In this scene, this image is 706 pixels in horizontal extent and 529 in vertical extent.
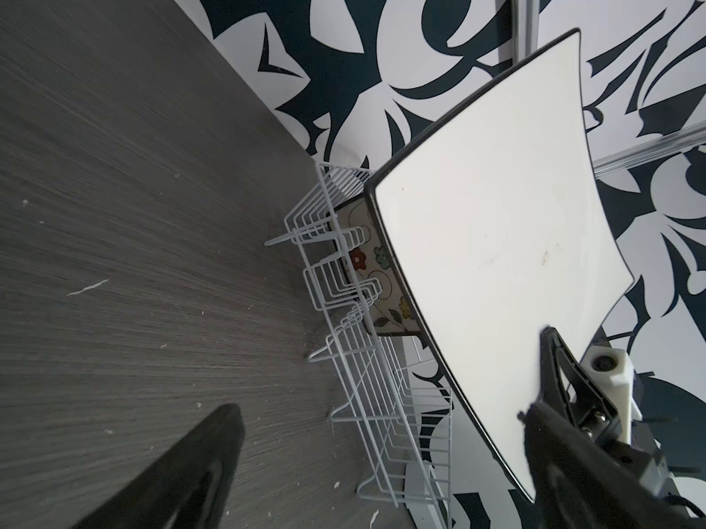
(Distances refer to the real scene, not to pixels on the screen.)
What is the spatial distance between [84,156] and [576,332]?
0.404 meters

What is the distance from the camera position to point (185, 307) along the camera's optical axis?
26.6 cm

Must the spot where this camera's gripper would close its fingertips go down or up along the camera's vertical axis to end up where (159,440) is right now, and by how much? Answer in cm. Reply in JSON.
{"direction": "down", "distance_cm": 6.7}

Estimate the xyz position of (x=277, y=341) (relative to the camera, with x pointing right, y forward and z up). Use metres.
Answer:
(-0.085, 0.356, -0.082)

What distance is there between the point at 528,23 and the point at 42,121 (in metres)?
0.551

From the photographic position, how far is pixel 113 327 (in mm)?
216

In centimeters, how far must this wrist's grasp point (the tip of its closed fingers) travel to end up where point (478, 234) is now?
11.3

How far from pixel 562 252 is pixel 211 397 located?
309 mm

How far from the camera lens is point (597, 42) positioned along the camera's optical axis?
0.454 m

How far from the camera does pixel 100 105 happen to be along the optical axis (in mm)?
246

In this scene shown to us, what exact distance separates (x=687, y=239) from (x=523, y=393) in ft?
2.539

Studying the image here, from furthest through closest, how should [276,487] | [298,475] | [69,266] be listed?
1. [298,475]
2. [276,487]
3. [69,266]

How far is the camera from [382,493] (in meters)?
0.477

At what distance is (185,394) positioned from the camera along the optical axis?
24.8 cm

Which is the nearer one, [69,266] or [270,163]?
[69,266]

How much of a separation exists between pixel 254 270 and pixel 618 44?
68.5cm

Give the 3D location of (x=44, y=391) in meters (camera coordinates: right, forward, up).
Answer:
(-0.168, 0.181, -0.064)

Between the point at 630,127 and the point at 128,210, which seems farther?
the point at 630,127

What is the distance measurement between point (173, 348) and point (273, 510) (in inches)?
6.82

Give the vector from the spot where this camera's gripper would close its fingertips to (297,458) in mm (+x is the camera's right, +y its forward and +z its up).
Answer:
(-66, 240, -149)

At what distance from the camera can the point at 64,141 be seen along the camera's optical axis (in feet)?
0.716

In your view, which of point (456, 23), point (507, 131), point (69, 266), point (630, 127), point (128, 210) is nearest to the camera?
point (507, 131)

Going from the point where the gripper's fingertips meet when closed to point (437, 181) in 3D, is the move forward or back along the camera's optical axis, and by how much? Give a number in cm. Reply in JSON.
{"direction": "forward", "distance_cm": 4.7}

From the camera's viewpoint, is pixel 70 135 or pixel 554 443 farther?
pixel 70 135

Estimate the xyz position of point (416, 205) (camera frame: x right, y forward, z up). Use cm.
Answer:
(3.0, 13.6, 2.6)

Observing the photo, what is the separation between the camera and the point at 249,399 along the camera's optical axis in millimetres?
299

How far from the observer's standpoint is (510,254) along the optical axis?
18.4cm
